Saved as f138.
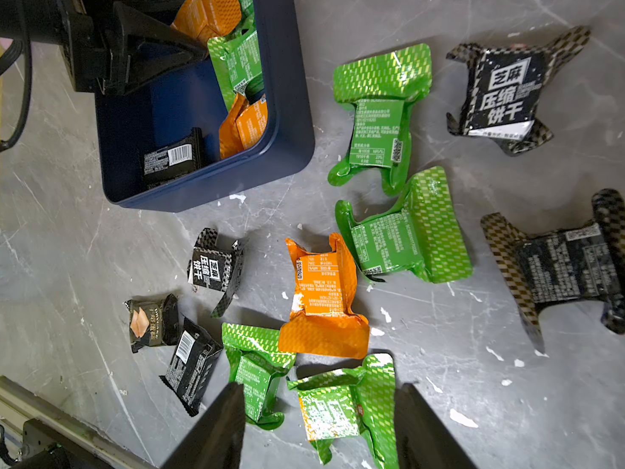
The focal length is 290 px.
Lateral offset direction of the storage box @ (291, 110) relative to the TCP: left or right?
left
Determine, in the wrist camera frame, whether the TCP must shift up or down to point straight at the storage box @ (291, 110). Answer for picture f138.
up
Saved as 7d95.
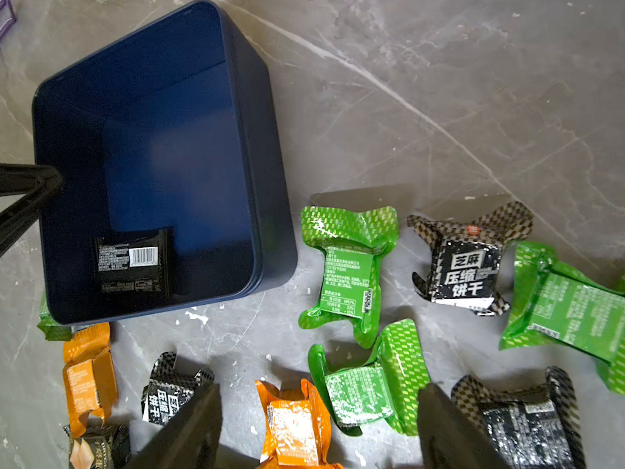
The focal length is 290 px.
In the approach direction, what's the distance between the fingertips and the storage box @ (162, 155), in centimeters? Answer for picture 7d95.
20 centimetres
